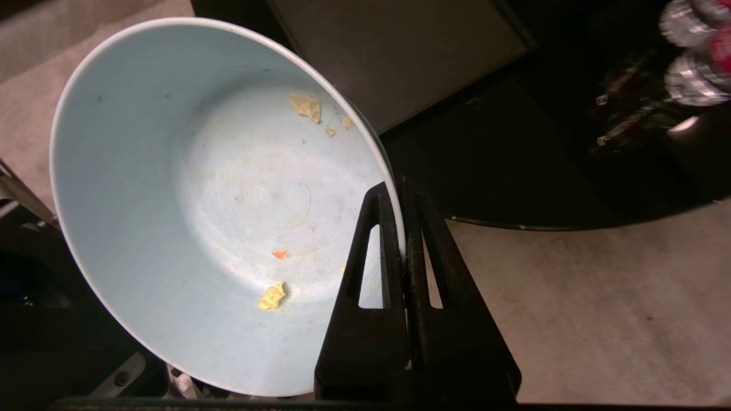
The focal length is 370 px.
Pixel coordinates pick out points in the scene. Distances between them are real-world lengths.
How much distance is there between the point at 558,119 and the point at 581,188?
0.288 feet

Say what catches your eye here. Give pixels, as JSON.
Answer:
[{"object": "dish", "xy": [217, 200]}]

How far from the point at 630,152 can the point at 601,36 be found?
0.510ft

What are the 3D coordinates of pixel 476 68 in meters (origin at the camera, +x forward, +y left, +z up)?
(0.448, -0.137, 0.172)

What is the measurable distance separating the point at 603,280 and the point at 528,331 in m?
0.198

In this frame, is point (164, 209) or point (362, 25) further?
point (362, 25)

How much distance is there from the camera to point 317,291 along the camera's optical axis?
0.183 m

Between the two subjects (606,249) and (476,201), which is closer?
(476,201)

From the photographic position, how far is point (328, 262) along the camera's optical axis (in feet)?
0.593

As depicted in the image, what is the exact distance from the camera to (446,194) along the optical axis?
421mm

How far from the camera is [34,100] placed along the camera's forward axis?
37.07 inches

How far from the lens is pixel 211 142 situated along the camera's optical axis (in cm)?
17.0

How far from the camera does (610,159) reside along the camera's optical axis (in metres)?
0.419

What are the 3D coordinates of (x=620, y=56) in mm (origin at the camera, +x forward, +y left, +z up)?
(447, -316, 188)

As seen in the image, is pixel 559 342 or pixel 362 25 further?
pixel 559 342

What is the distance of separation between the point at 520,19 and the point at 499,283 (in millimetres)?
539

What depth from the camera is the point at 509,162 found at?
1.398ft

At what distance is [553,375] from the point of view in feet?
2.486
